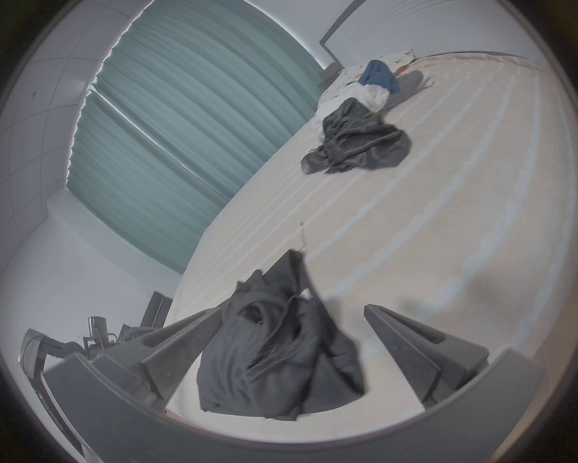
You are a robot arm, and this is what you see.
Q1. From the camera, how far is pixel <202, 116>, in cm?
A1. 118.8 cm

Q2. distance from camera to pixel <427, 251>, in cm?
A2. 12.5 cm

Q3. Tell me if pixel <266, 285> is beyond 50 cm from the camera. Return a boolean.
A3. false

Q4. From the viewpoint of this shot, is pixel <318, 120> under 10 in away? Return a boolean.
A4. false

